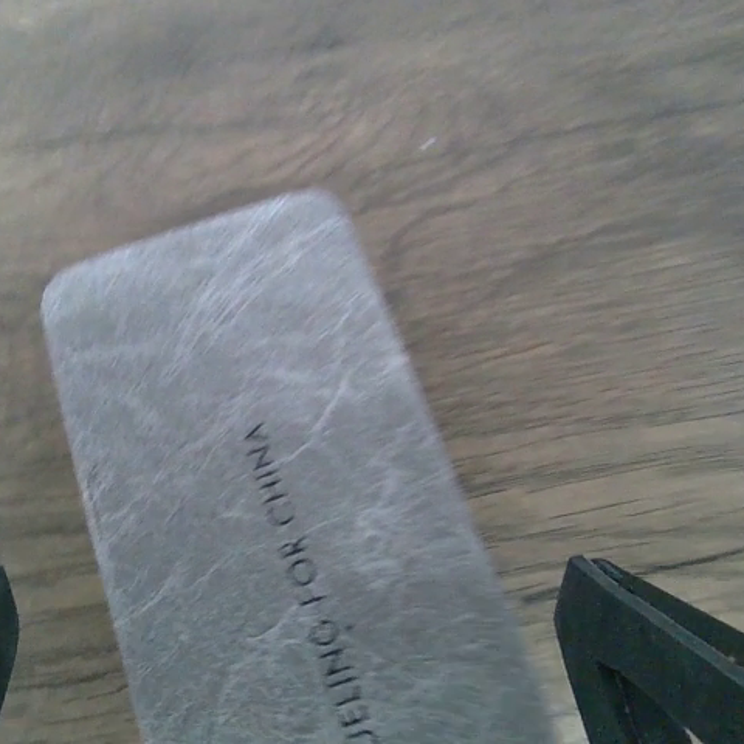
1. Give the straight-line distance between the grey case at pixel (x=303, y=589) and the tool tip. (Unit: centimetres)
0.9 centimeters.
